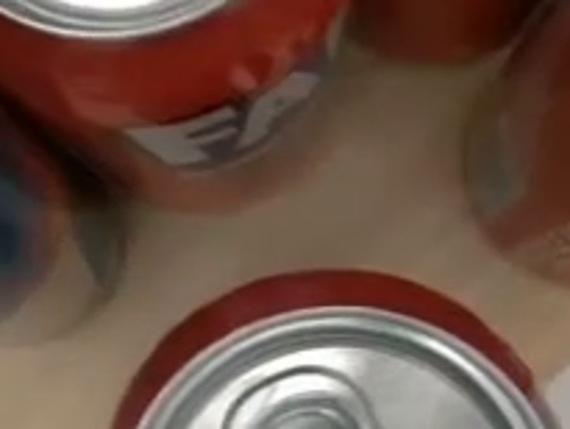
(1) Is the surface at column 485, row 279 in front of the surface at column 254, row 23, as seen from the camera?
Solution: no
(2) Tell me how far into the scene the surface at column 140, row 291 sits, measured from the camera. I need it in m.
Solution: 0.227 m
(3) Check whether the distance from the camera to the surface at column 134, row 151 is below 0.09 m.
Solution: no
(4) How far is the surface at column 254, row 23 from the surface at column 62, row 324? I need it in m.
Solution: 0.111 m
